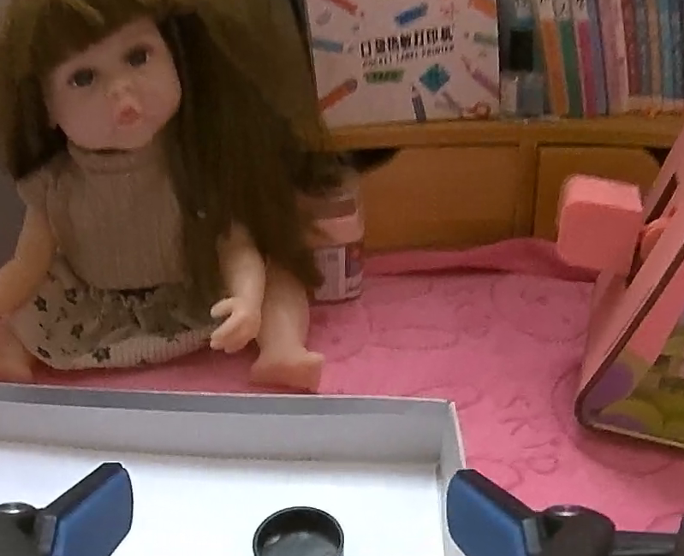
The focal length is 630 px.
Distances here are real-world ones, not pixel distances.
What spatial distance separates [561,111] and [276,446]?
0.941ft

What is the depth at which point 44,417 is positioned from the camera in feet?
0.89

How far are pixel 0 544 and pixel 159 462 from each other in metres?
0.21

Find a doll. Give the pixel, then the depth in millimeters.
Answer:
(124, 204), 316 millimeters

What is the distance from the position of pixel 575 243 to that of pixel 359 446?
0.13 metres

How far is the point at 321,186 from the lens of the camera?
1.154 ft

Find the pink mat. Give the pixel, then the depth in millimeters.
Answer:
(518, 359), 329 millimeters

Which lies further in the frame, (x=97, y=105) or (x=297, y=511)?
(x=97, y=105)

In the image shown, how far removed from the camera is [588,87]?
1.304ft

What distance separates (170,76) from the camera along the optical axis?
0.29 metres

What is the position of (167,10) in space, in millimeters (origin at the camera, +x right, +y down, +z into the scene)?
(-81, -129, 278)

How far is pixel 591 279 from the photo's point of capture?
0.39 m

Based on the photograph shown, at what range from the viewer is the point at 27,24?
0.828 feet

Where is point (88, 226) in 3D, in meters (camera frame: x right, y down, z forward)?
(-0.136, -0.029, 0.325)

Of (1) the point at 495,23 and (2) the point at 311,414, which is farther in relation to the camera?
(1) the point at 495,23

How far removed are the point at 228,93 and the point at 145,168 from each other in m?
0.06

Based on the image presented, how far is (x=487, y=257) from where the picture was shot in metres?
0.41

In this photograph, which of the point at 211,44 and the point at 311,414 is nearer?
the point at 311,414

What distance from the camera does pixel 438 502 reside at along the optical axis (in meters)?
0.24
